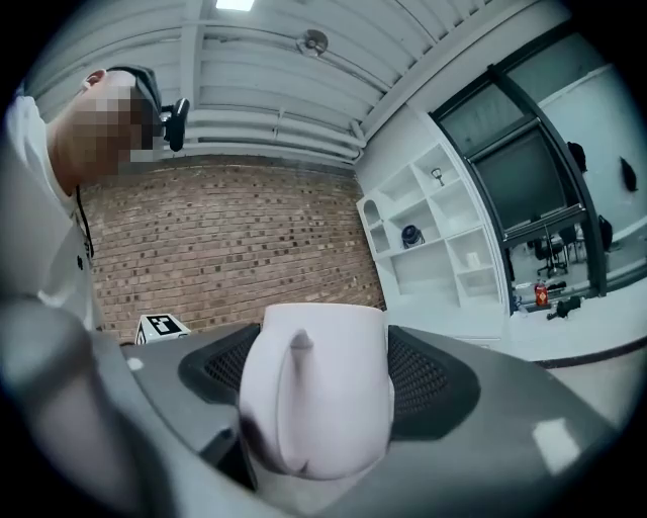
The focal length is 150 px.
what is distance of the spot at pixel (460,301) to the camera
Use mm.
820mm
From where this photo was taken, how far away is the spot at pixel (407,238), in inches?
46.6in
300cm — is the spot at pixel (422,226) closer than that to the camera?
Yes
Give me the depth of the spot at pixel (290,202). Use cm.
136.6cm
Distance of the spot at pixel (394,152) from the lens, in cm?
141.5cm
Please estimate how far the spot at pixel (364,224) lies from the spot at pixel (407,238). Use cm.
48.9cm
